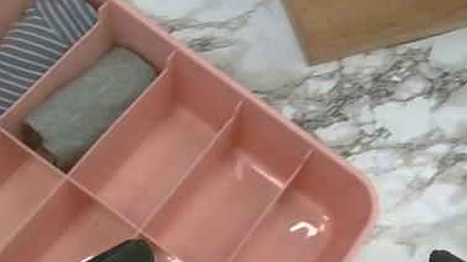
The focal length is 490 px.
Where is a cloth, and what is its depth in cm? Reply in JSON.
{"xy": [57, 19], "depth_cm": 34.2}
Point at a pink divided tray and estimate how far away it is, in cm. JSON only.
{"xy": [245, 211], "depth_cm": 39.7}
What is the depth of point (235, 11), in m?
0.45
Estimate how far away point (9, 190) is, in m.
0.37
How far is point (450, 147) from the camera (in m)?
0.45
